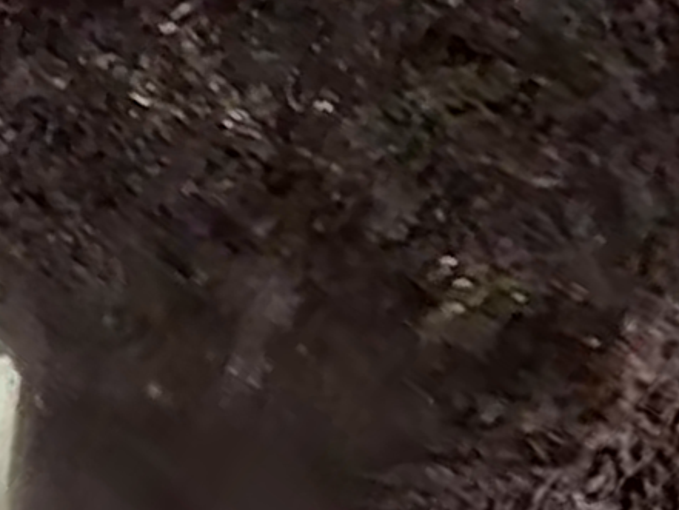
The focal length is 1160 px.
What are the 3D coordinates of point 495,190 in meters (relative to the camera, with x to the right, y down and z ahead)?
(0.037, -0.017, 0.302)

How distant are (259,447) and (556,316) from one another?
0.082 m

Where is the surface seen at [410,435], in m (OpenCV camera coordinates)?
(0.017, 0.046, 0.309)

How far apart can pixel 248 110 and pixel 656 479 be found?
194 mm

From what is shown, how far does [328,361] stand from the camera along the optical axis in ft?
1.035

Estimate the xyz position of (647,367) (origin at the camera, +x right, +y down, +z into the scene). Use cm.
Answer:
(7.0, 2.6, 29.3)

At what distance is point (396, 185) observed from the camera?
1.000 ft

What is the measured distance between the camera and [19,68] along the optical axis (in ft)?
1.060

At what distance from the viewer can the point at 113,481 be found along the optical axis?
1.161ft

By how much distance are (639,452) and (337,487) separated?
0.144 m

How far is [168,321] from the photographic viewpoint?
1.014 feet

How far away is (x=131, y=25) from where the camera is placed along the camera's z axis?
32.4 centimetres

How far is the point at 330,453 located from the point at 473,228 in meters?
0.069

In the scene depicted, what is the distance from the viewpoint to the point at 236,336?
30.6 cm

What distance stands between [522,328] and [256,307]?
0.219ft

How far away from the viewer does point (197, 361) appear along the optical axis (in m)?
0.308

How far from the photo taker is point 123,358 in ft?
1.019

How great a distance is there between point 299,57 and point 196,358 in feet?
0.281
